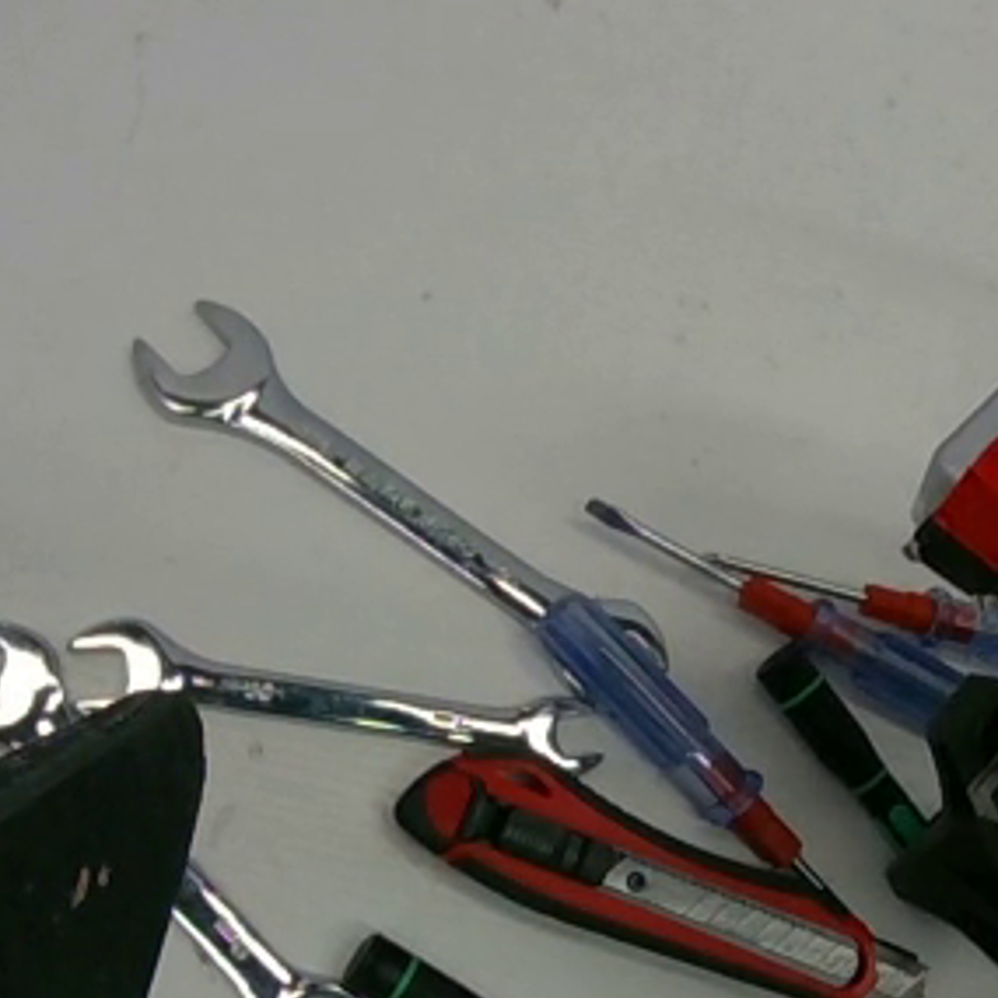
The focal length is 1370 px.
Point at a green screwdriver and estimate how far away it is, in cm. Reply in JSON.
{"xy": [383, 971], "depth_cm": 35.9}
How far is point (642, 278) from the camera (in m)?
0.462
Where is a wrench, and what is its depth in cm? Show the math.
Position in the image: (155, 663)
Edge pixels: (71, 645), (553, 732)
Size in pixels = sqrt((553 - 71)^2 + (732 - 645)^2) = 490 px
Physical size: about 13.5 cm
Distance = focal length * physical size / size in pixels = 1370 * 13.5 / 490 = 37.7 cm
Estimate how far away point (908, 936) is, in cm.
41.8
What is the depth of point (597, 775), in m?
0.403
